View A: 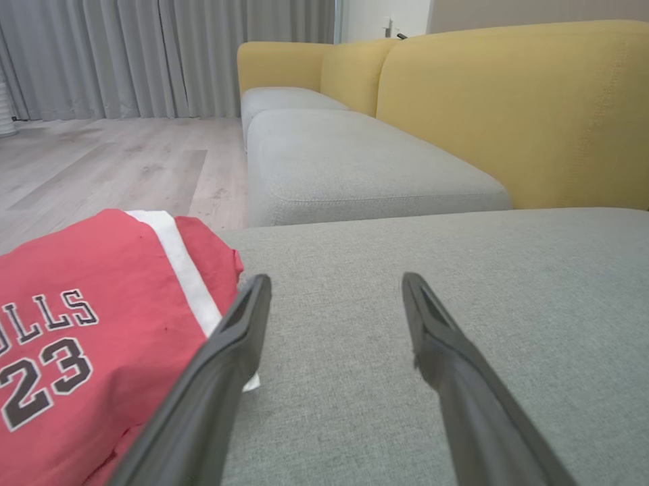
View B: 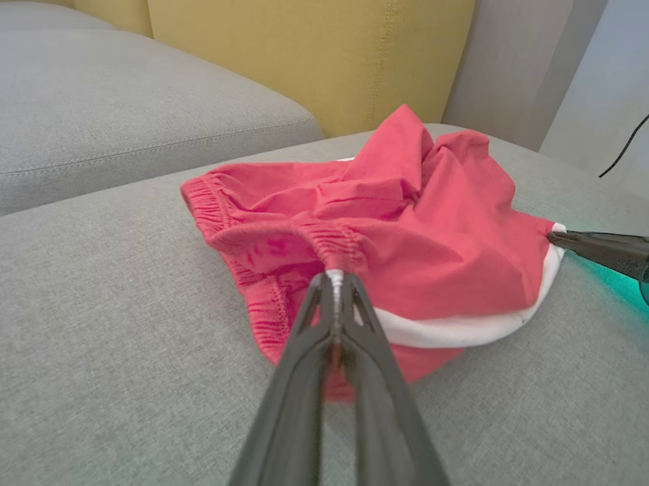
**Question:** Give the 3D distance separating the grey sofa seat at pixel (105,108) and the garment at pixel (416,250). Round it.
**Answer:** 55 cm

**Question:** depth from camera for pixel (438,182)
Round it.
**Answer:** 25 cm

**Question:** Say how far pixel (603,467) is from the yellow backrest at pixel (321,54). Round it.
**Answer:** 75 cm

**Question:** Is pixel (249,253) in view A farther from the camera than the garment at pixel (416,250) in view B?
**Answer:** Yep

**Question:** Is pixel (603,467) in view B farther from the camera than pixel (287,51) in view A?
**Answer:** Nope

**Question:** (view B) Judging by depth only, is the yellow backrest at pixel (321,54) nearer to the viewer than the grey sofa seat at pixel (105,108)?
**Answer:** Nope

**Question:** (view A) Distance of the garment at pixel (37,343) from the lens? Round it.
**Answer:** 15 cm

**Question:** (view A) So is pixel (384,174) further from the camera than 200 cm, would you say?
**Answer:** Nope

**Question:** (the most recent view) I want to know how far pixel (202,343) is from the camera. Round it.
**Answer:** 16 cm

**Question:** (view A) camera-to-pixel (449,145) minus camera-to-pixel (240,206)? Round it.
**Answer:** -36 cm

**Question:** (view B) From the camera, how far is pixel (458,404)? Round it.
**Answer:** 15 cm

